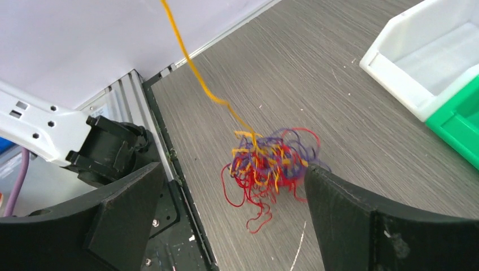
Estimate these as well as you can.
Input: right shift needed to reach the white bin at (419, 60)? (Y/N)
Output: Y
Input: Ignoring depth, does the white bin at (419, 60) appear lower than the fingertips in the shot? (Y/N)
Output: N
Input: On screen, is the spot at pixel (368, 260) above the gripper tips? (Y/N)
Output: N
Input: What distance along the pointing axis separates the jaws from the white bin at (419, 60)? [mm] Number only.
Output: 230
